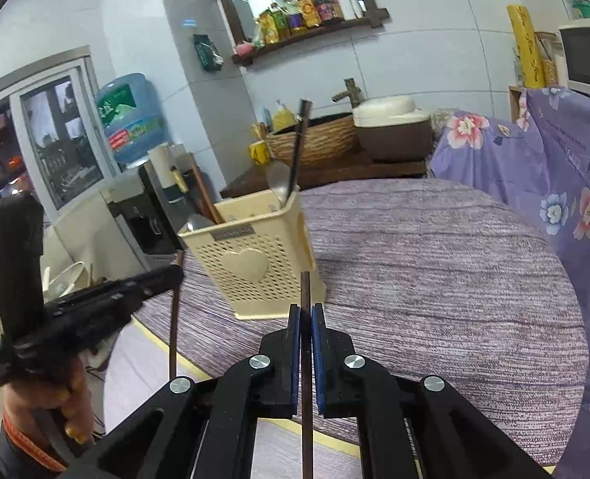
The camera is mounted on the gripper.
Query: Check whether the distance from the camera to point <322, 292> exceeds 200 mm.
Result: yes
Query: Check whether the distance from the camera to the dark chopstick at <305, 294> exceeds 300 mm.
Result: no
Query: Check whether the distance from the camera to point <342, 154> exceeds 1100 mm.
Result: no
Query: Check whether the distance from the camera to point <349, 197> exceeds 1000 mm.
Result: no
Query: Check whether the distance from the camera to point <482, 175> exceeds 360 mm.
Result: yes
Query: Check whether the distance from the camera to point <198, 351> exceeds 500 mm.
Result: no
